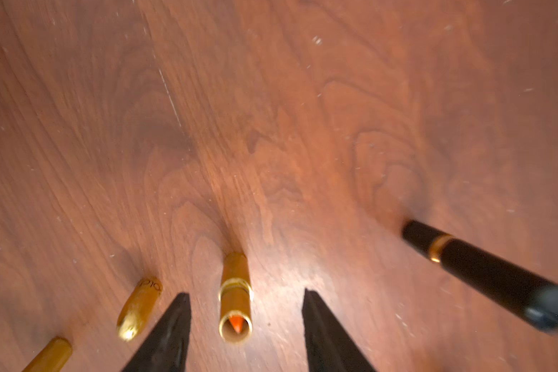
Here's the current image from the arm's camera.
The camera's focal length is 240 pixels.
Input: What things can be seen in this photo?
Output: An open gold tube with a red-orange tip inside, two other gold objects, a black tube with a gold band, and two dark gripper fingers are seen over a wooden surface.
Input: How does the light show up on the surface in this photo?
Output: The surface is shiny, with small bright reflections scattered across it, mostly toward the right side.
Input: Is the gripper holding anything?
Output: No, the gripper's fingers are open and nothing is held between them.
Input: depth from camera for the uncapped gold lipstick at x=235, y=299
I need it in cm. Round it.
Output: 13
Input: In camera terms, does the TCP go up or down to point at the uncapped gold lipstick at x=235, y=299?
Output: down
